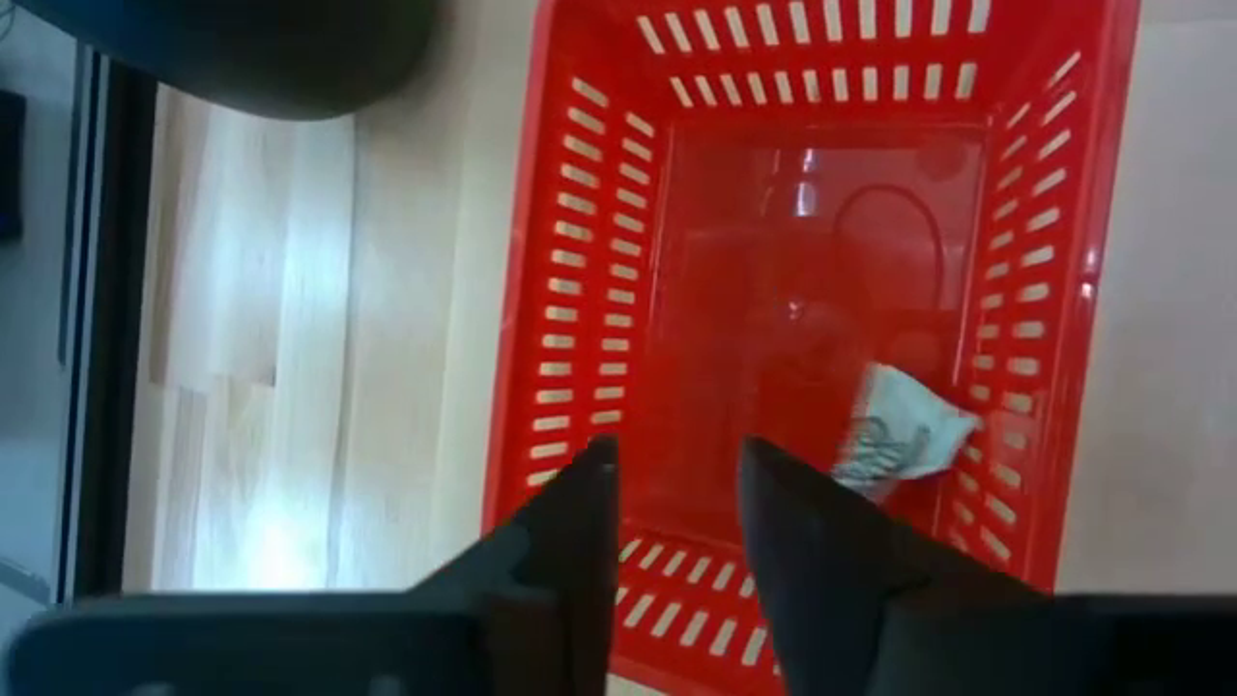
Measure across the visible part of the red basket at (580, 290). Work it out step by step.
True size ≈ 11.1 cm
Edges: (507, 305), (1084, 367)
Apparent size = √((1084 - 507)² + (367 - 305)²) = 580 px
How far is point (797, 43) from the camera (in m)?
0.14
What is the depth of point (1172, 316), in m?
0.14
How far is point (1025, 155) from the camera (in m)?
0.13
